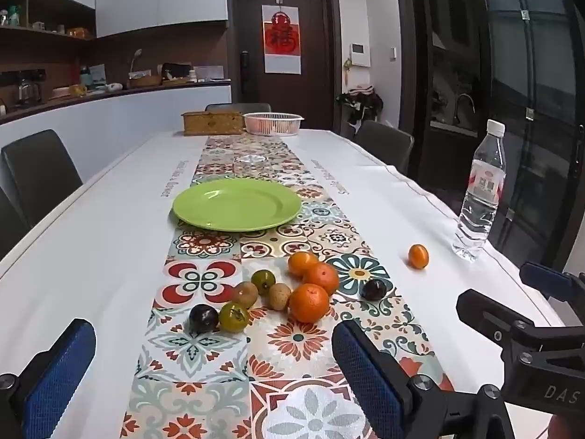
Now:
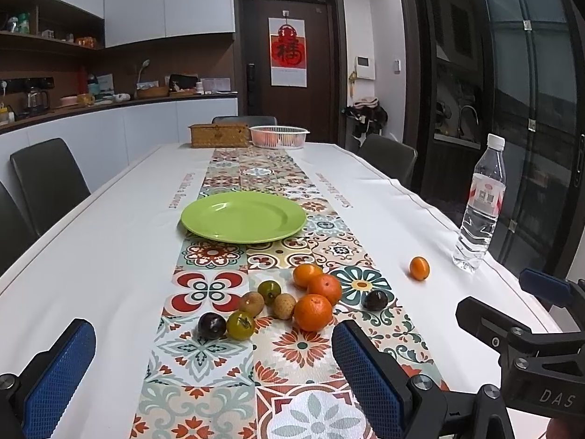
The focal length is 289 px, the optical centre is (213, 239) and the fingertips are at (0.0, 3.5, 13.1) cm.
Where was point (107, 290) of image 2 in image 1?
[98, 283]
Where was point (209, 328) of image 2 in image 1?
[201, 321]
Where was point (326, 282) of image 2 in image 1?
[322, 271]
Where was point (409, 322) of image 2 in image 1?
[409, 312]
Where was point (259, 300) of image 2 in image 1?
[252, 291]
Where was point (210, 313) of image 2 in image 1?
[201, 305]
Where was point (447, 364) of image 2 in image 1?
[448, 356]
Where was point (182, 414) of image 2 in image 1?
[174, 412]
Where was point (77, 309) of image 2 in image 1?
[69, 303]
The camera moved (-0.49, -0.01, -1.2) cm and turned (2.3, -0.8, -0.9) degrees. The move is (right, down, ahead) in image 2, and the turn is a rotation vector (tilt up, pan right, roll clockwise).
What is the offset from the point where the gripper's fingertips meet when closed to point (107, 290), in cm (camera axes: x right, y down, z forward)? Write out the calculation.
Match in image 1: (98, 283)
Lens distortion: small
Corrected for the turn = (98, 283) rotated by (-2.3, 0.8, 0.9) degrees = (101, 293)
Shift in x = 101 − 107 = -6 px, too small to triangulate
Depth ≈ 35.0 cm
Right of the camera ≈ -13.6 cm
Down from the camera ≈ 6.6 cm
From the fingertips = (right, down, depth) − fingertips = (-13.6, 6.6, 35.0) − (0.0, 3.5, 13.1) = (-13.6, 3.1, 21.9) cm
Would closing now pinch that exact spot? no
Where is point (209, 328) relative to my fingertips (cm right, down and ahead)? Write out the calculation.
Match in image 1: (201, 321)
Lens distortion: small
Corrected for the turn = (201, 321) rotated by (-2.3, 0.8, 0.9) degrees = (204, 333)
Shift in x = 204 − 209 = -5 px, too small to triangulate
Depth ≈ 26.6 cm
Right of the camera ≈ -0.4 cm
Down from the camera ≈ 8.5 cm
From the fingertips = (right, down, depth) − fingertips = (-0.4, 8.5, 26.6) − (0.0, 3.5, 13.1) = (-0.4, 5.0, 13.5) cm
Would closing now pinch that exact spot? no
